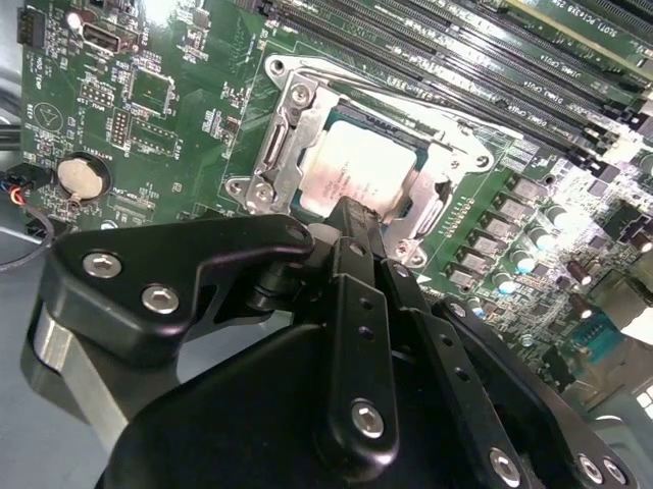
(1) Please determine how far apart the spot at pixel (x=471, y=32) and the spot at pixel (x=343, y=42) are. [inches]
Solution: Roughly 1.9 inches
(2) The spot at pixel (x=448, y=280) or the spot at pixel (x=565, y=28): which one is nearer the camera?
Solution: The spot at pixel (x=565, y=28)
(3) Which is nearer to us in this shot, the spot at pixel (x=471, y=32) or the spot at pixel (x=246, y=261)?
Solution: The spot at pixel (x=246, y=261)
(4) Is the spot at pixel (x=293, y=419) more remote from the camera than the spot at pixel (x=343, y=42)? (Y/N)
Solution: N
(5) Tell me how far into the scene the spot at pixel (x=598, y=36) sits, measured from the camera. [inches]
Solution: Roughly 5.8 inches
